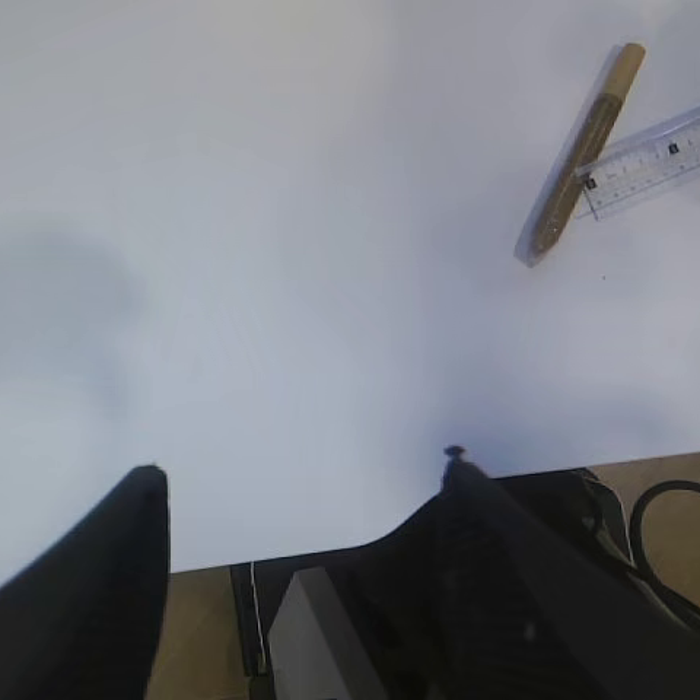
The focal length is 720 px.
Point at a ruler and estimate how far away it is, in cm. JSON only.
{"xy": [671, 153], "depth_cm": 39.1}
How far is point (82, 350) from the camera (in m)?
0.353
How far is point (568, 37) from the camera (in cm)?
38.9
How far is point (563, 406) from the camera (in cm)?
37.8
